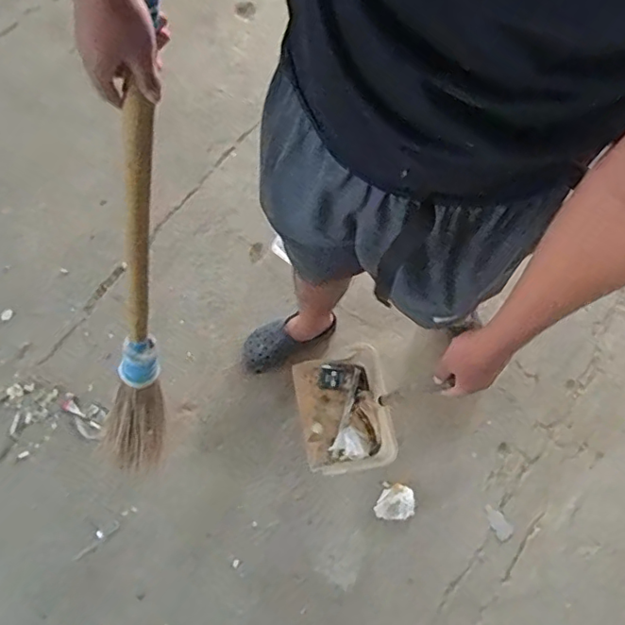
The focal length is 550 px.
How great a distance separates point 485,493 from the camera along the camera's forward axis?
1371 millimetres

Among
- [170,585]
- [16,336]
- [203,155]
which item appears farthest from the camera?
[203,155]

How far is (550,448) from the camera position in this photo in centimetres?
139.4

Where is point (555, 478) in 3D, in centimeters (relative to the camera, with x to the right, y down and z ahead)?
(60.2, 41.0, 137.1)

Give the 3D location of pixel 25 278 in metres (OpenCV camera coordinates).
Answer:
(-0.751, -0.088, 1.448)

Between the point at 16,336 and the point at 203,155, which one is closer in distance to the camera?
the point at 16,336

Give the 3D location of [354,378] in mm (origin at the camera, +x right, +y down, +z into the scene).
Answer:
(100, 156, 1320)

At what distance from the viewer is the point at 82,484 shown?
51.84 inches

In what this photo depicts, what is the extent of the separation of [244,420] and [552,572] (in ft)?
2.686

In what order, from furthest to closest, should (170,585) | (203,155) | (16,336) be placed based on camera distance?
(203,155) → (16,336) → (170,585)

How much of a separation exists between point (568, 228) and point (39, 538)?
4.322 ft

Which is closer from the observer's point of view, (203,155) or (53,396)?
(53,396)

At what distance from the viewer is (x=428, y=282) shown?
0.692 meters

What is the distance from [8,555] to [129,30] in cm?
125.3

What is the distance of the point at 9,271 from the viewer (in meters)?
1.455

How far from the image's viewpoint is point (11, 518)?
1.296 meters

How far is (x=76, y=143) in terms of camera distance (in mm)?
1583

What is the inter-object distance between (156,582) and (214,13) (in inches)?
62.15

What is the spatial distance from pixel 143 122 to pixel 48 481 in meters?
1.059

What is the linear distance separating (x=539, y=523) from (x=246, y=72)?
57.89 inches

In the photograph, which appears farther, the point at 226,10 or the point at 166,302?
the point at 226,10

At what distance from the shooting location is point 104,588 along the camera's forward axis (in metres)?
1.273

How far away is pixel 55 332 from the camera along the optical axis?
142.9 centimetres
